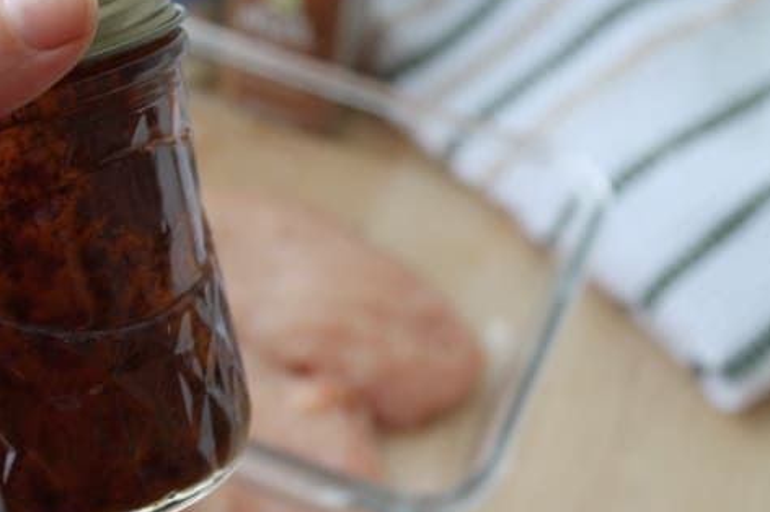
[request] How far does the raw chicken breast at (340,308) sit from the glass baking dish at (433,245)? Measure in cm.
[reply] 6.1 centimeters
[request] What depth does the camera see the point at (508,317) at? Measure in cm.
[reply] 51.4 centimeters
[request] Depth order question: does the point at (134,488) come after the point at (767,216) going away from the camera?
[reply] no
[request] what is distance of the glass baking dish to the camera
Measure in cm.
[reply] 53.5 centimeters
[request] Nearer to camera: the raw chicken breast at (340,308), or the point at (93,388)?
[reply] the point at (93,388)
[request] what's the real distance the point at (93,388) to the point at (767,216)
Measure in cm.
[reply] 26.9 centimeters
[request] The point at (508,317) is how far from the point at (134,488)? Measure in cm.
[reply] 24.5 centimeters
